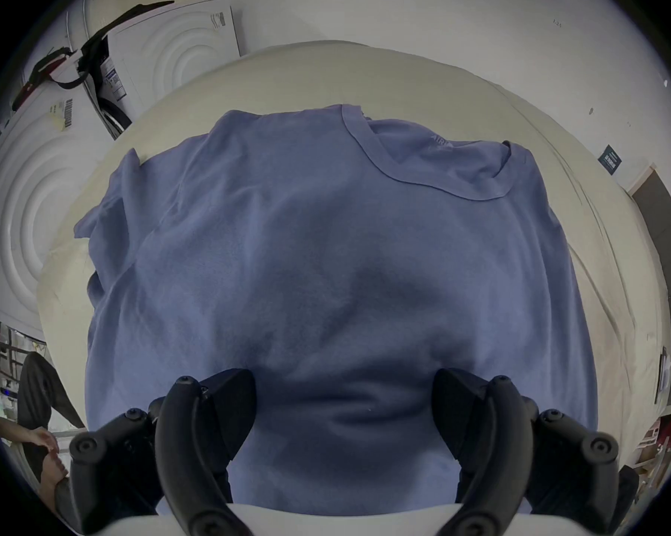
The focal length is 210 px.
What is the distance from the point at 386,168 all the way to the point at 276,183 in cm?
7.3

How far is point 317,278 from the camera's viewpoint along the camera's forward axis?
10.9 cm

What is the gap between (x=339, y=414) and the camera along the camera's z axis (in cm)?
9.0

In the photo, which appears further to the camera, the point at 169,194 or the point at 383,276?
the point at 169,194

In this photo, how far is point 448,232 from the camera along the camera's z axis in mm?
112

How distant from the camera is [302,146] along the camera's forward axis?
0.457 feet

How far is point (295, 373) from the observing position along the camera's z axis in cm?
9.6

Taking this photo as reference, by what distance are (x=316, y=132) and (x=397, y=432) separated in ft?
0.677

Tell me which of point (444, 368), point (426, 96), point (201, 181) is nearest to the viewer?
point (444, 368)

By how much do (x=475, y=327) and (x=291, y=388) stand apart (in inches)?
4.03

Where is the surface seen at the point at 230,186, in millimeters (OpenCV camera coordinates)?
(-73, -56, 129)

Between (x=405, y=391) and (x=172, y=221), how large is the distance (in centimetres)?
18.5

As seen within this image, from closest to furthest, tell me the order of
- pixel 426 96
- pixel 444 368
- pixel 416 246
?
pixel 444 368 → pixel 416 246 → pixel 426 96

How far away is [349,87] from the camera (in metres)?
0.198

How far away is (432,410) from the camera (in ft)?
0.281

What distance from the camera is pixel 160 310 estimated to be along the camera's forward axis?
10.7 centimetres

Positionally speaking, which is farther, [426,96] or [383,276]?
[426,96]

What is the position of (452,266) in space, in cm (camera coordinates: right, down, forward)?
(6.4, -0.1, 10.5)

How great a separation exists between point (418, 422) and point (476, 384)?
4.3 cm

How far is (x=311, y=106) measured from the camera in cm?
17.4

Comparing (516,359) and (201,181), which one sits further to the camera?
(201,181)

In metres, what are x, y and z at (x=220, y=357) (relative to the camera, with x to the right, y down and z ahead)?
(-0.063, 0.048, 0.098)
